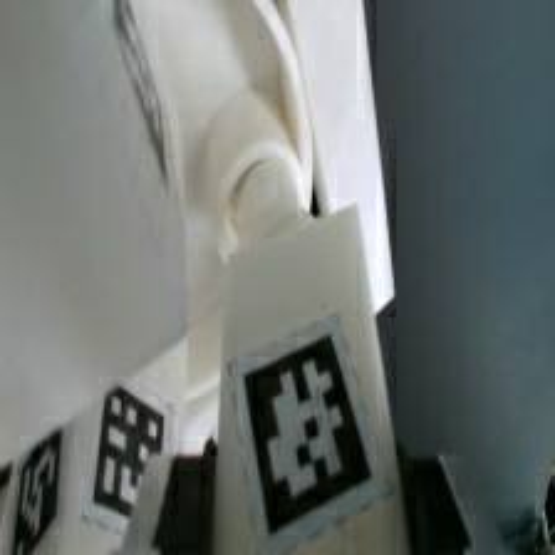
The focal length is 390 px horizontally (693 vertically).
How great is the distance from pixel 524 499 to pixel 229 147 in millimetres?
418

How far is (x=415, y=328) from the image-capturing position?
238 millimetres

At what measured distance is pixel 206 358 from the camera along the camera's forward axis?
0.162 metres

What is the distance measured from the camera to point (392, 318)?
0.227 m

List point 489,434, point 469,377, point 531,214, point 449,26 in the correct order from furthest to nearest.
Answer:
point 489,434
point 469,377
point 531,214
point 449,26

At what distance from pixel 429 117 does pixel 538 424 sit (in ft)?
0.851

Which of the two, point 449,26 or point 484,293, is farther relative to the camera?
point 484,293

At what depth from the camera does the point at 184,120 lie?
138mm

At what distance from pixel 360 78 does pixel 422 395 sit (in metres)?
0.181

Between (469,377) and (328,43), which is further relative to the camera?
(469,377)

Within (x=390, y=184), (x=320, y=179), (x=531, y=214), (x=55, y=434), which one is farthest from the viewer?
(x=531, y=214)

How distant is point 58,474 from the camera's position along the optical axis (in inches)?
3.91

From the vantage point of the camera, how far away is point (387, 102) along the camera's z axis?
17.0 cm

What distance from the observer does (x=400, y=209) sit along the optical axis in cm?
19.7

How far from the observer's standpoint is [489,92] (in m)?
0.186

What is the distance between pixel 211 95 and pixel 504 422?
298 mm

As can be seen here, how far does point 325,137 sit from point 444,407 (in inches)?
7.98

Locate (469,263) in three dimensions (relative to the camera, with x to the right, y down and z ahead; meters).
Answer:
(0.110, -0.003, 0.230)

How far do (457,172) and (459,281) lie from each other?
49 mm

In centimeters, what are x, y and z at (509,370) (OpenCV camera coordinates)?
(17.0, 4.1, 29.3)

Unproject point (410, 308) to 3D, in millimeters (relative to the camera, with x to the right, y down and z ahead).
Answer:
(75, 12, 228)

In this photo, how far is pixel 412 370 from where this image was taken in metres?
0.253

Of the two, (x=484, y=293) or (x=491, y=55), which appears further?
(x=484, y=293)
